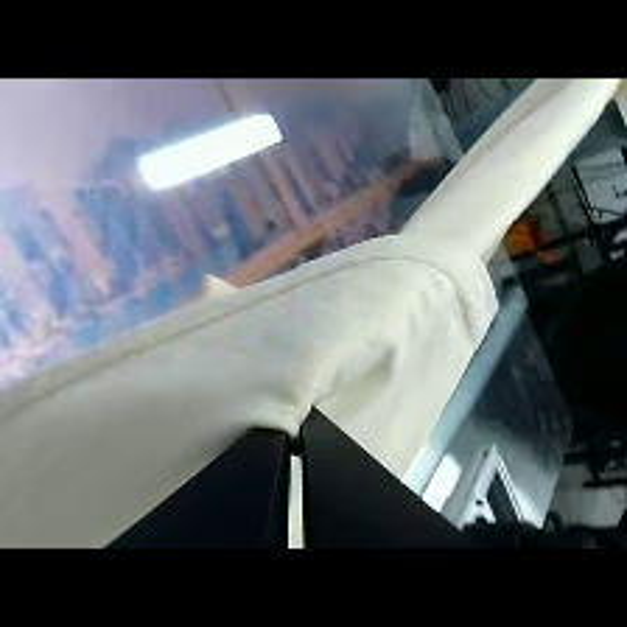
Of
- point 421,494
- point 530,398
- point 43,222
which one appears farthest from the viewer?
point 530,398

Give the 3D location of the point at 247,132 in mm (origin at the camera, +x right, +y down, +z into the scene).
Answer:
(-45, -193, 679)

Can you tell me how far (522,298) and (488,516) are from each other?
44.9 centimetres

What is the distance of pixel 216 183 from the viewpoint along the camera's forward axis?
630 mm

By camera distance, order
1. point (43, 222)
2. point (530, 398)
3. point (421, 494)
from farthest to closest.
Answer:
point (530, 398), point (421, 494), point (43, 222)

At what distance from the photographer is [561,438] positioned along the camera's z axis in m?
1.128

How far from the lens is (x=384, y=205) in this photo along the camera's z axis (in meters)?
0.863

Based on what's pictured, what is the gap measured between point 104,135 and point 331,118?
1.160ft

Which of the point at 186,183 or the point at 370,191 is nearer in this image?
the point at 186,183

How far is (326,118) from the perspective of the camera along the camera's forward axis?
2.633 feet

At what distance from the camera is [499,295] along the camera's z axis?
1.073m

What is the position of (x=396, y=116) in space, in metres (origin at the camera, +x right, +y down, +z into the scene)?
(0.147, -0.294, 0.949)

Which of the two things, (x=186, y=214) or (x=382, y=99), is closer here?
(x=186, y=214)

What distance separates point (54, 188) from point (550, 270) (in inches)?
63.71

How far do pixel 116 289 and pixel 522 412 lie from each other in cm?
73.2

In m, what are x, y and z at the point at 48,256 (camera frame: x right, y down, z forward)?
(-0.171, -0.048, 0.472)

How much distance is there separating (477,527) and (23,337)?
0.555 metres

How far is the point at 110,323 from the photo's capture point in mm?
498

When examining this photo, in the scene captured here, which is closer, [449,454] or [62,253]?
[62,253]

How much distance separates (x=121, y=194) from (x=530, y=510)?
2.413 feet

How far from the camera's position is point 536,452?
1.033 m

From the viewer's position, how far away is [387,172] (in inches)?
35.05

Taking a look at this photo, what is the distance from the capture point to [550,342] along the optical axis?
1611 millimetres
